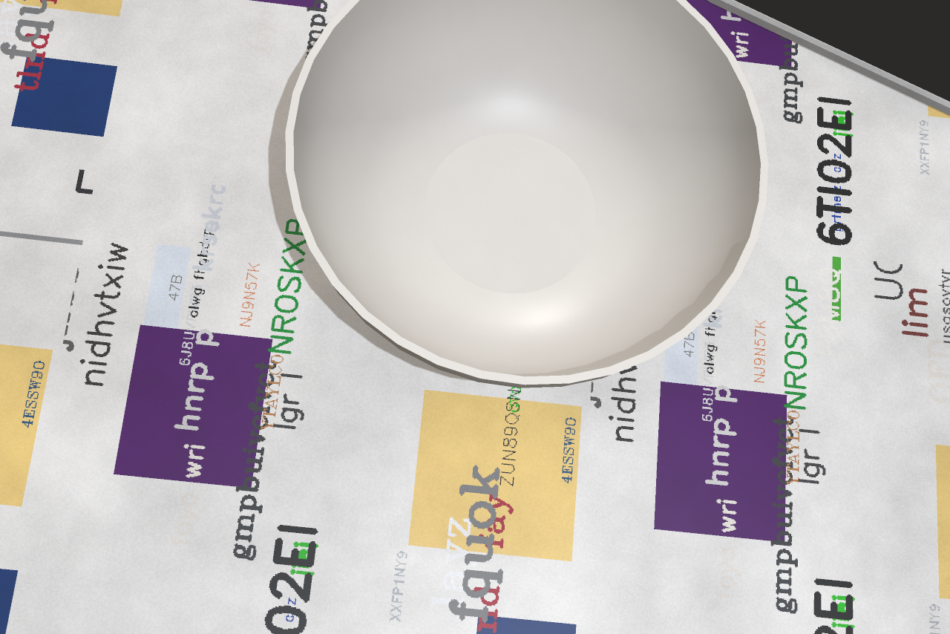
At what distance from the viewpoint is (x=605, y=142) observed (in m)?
0.524

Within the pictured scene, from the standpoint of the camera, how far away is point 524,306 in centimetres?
50.2

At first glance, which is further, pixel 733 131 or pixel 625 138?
pixel 625 138

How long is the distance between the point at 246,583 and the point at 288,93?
0.211m

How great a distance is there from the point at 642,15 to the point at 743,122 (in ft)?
0.209

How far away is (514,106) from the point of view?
0.527 m

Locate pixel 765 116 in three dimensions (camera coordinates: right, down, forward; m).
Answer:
(0.132, -0.091, 0.544)

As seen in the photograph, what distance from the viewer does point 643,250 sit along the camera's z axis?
19.92 inches

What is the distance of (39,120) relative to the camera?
513 mm

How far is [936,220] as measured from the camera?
1.760ft

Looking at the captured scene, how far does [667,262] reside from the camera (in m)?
0.495

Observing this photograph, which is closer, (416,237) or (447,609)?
(447,609)

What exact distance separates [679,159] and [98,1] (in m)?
0.265

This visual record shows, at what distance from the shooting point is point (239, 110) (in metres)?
0.523

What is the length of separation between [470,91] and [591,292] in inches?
4.06

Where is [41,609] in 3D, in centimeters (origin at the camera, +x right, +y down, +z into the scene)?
(-16.5, 11.2, 45.7)

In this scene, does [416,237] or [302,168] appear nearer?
[302,168]
